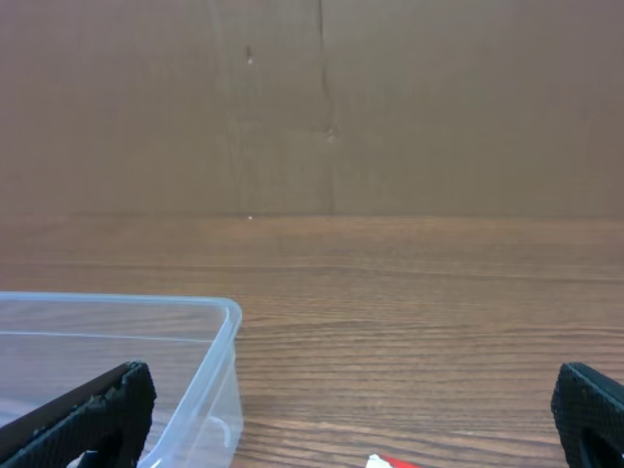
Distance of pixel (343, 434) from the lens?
299 mm.

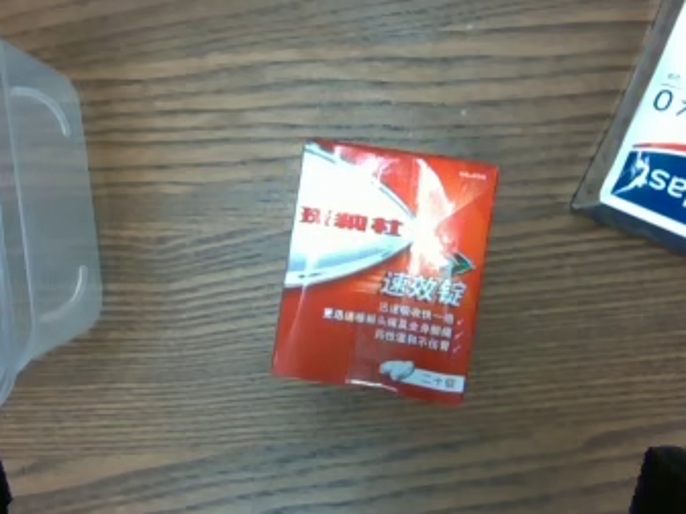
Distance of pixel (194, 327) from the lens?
276 mm.

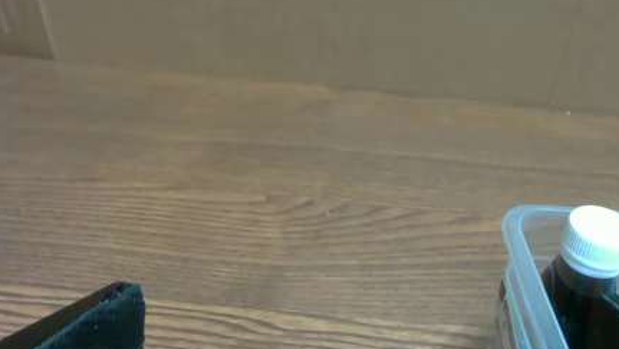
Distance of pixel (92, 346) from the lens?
85 mm.

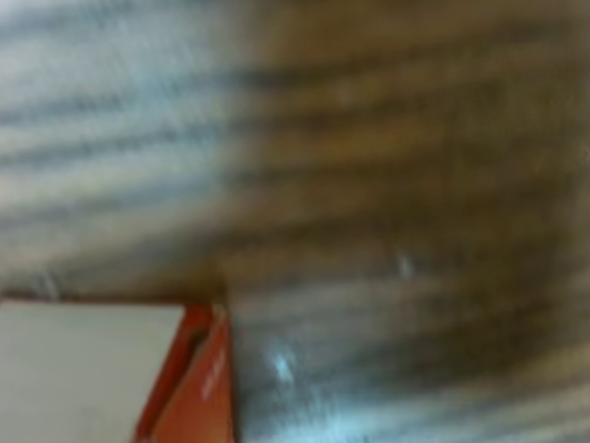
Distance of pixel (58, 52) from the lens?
75 mm.

